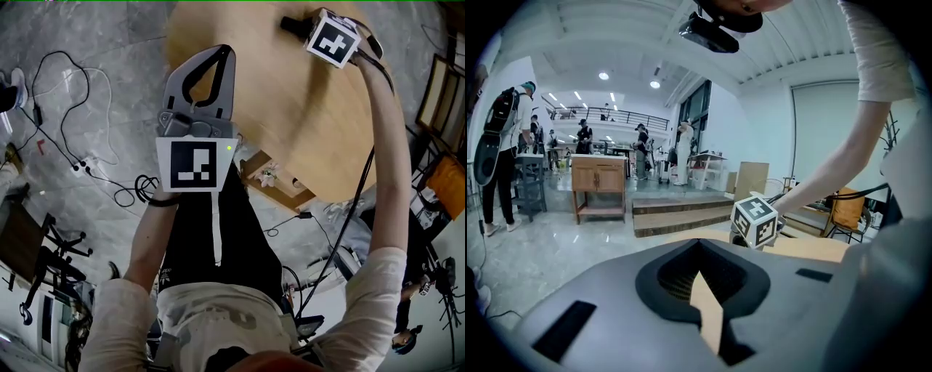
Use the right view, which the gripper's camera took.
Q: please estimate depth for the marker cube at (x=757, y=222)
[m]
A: 0.2
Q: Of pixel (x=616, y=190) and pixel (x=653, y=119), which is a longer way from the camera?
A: pixel (x=653, y=119)
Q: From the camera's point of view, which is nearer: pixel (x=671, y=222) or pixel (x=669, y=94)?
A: pixel (x=671, y=222)
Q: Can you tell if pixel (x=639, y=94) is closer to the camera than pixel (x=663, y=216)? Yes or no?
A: No.
